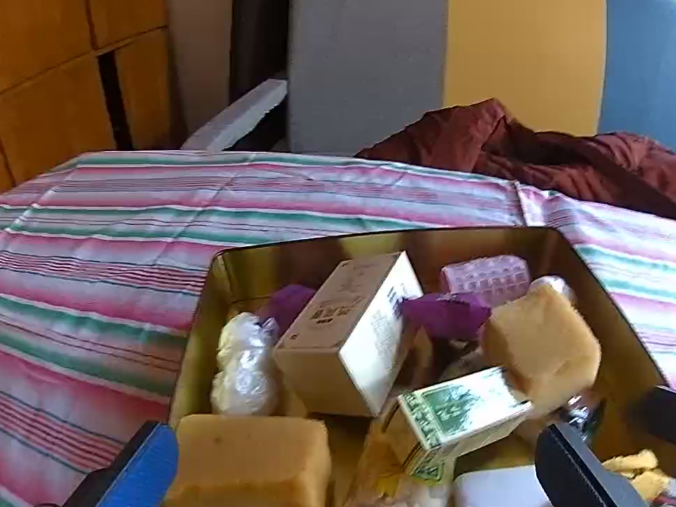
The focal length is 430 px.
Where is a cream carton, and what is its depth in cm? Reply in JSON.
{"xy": [344, 349], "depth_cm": 21.5}
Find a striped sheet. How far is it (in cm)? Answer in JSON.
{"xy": [29, 336], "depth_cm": 31.3}
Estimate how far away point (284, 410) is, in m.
0.259
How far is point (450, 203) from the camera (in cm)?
44.7
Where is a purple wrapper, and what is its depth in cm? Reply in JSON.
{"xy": [456, 317], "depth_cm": 25.3}
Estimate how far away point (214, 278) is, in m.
0.294
